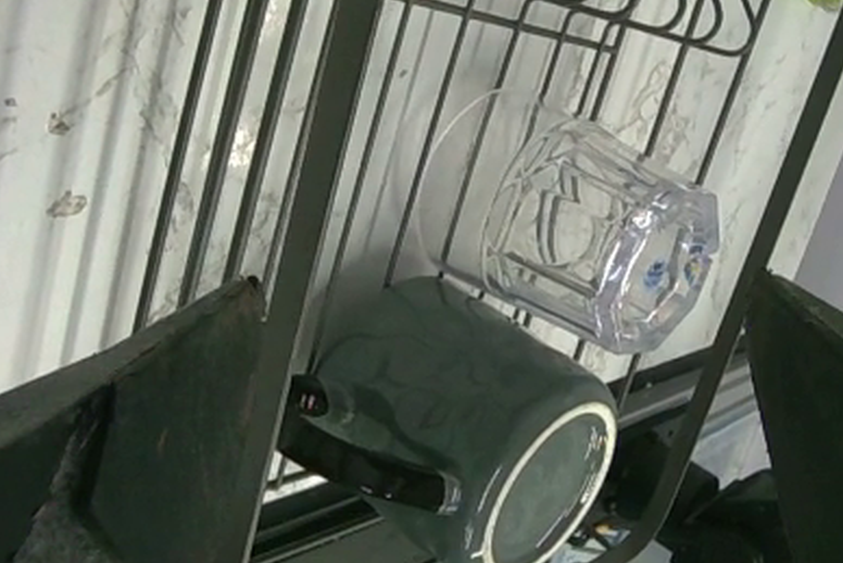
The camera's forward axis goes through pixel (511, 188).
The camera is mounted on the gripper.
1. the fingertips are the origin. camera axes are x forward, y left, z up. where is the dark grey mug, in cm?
(12.9, 1.1, -6.2)
